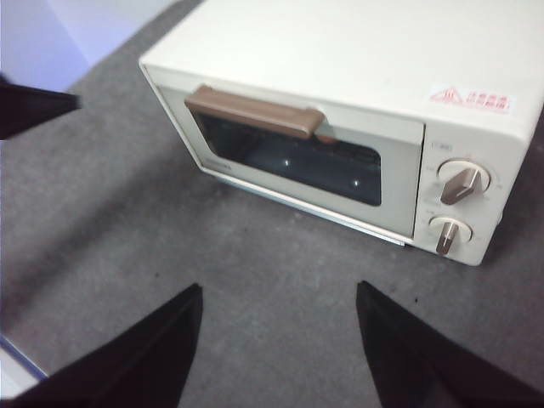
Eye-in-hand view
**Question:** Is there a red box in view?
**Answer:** no

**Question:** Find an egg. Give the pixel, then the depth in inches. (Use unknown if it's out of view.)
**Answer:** unknown

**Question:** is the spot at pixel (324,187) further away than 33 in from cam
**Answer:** no

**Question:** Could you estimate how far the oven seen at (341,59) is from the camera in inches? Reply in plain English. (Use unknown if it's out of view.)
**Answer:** 12.7 in or so.

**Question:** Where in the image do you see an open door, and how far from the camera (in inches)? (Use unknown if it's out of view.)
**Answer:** unknown

